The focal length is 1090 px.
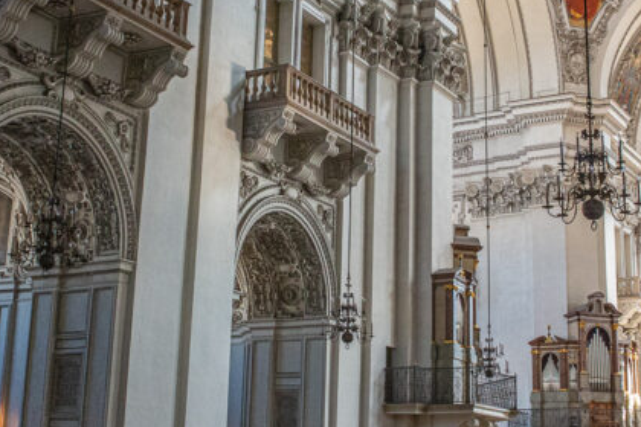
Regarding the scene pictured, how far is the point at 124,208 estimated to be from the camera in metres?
11.8

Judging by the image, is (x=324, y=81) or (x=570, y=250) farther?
(x=570, y=250)

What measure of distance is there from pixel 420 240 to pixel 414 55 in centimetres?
298

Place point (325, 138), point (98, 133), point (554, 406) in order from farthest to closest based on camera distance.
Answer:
point (554, 406) > point (325, 138) > point (98, 133)

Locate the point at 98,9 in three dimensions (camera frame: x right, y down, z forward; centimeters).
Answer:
(-219, -202, 1075)

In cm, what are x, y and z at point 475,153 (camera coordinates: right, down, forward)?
(371, -145, 2600)

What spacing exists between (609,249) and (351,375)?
1192 centimetres

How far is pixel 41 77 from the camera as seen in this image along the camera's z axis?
10.9 metres

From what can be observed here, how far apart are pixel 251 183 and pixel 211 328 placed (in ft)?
6.87

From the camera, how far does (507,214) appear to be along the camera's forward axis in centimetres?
2522

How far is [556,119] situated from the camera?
24372 mm

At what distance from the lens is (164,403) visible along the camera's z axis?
12.0 metres

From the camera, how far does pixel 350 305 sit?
1419 centimetres

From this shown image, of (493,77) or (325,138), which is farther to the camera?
(493,77)

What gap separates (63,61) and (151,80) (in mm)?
1075

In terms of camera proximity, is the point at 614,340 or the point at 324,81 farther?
the point at 614,340

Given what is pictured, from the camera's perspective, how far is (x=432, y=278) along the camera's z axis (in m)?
16.4

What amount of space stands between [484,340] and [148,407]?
1404cm

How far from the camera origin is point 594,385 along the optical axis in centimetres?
2271

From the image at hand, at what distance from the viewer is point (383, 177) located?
16561mm

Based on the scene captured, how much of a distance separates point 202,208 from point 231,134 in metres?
1.14

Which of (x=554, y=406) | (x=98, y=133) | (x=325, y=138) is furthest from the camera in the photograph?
(x=554, y=406)

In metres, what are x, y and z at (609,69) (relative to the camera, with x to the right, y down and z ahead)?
(6.75, -3.36, 25.15)
